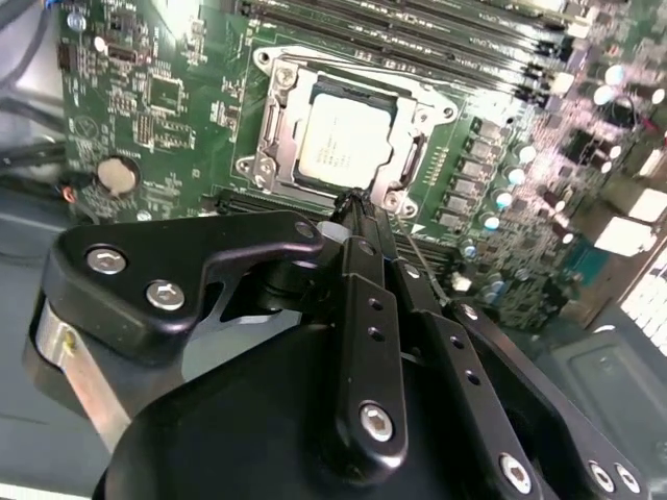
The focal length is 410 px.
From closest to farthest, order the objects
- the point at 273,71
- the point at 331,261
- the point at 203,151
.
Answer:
the point at 331,261 → the point at 273,71 → the point at 203,151

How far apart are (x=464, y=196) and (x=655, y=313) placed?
0.11 metres

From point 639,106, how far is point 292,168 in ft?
0.58

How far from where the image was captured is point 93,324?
0.07 metres

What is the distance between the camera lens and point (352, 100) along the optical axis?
202 millimetres

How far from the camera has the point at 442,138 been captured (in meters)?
0.21

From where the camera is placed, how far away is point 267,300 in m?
0.11

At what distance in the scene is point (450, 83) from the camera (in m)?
0.20

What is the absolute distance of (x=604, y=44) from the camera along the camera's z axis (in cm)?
19.2

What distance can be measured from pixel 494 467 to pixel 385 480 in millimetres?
18

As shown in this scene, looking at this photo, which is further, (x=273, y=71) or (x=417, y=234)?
(x=417, y=234)

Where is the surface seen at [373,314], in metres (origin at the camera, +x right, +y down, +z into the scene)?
(0.009, 0.015, 0.092)

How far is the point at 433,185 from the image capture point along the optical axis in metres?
0.23

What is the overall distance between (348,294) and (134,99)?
7.03 inches

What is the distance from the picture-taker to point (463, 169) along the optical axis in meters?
0.22

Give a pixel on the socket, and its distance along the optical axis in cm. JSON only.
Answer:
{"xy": [269, 125], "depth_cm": 20.9}

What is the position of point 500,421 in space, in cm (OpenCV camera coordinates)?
(3.2, 3.3, 7.7)

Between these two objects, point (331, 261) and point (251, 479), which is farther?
point (331, 261)
